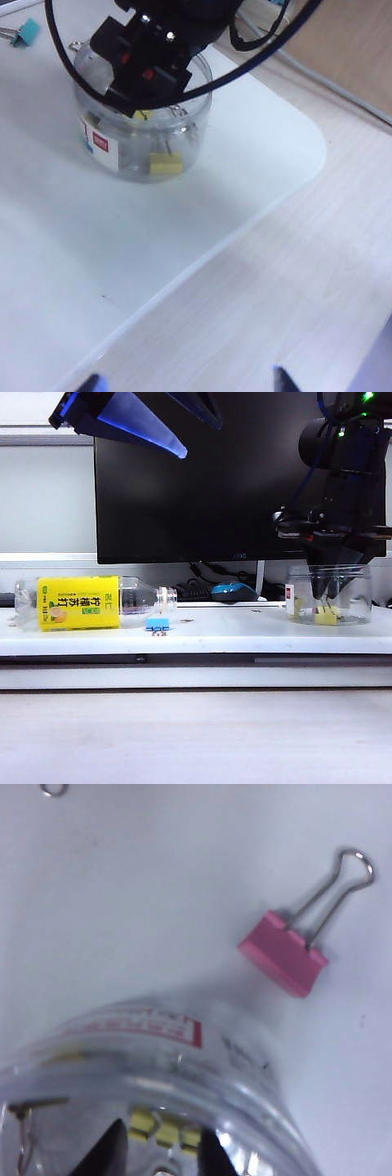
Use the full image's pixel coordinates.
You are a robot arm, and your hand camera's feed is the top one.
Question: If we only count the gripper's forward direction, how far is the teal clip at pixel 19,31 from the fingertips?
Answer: 33.5 centimetres

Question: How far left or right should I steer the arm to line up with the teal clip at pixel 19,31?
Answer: left 17.9 centimetres

